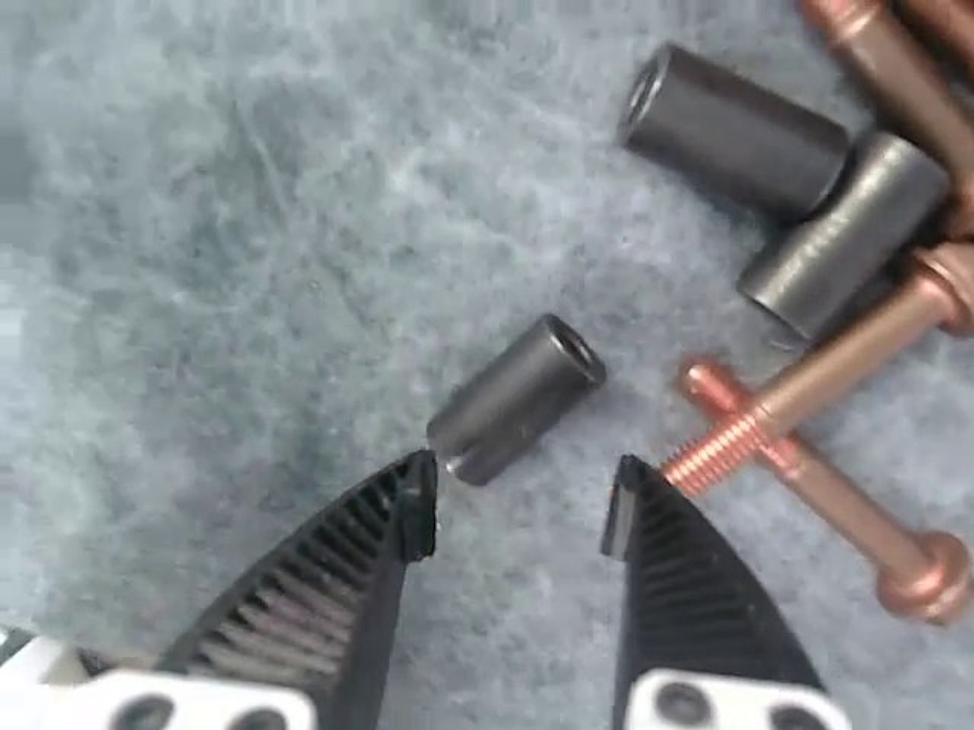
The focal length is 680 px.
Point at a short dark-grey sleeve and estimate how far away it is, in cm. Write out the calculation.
Location: (519, 399)
Edges: (444, 462), (582, 340)
Apparent size = sqrt((582 - 444)^2 + (462 - 340)^2) = 184 px
Physical size ≈ 3.7 cm
Distance from the camera = focal length * physical size / apparent size = 680 * 3.7 / 184 = 13.7 cm
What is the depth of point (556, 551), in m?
0.155
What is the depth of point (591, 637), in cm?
16.2
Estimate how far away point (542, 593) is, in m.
0.159
